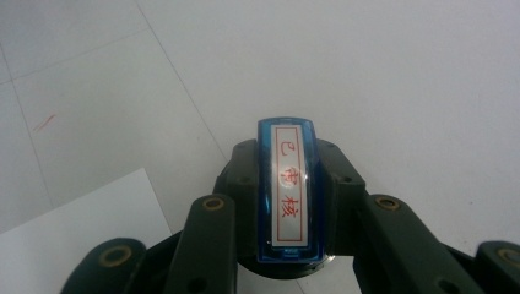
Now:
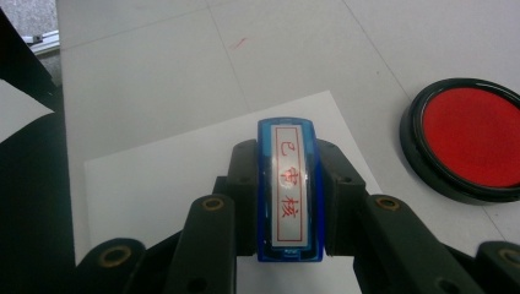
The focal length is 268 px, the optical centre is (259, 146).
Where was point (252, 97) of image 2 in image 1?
[56, 188]
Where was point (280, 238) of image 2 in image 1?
moved
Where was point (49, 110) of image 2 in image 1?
out of view
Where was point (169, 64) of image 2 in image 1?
out of view
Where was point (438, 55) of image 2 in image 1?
[260, 109]
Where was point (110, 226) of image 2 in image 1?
out of view
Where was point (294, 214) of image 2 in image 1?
moved
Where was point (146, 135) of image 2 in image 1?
out of view
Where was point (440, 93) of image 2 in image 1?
hidden
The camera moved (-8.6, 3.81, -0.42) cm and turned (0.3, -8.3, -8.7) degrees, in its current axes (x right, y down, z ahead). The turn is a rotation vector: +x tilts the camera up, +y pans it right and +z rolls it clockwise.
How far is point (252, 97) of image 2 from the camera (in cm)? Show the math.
Same point in image 1: (56, 188)
Lens distortion: small
Without the rotation = (56, 188) rotated by (-0.3, 8.3, 8.7) degrees = (108, 160)
Shift in x = 108 - 252 = -144 px
Pixels from centre = 108 - 259 = -151 px
Depth = (focal length * move right - pixels from centre * move ahead) / shift = (268 * (-8.6) - (-151) * (-0.42)) / (-144) = (-2304.8 - 63.42) / (-144) = -2368.22 / (-144) = 16.4 cm
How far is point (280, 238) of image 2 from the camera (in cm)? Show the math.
Same point in image 1: it moved, so can't triangulate
Depth ~ 7.8 cm
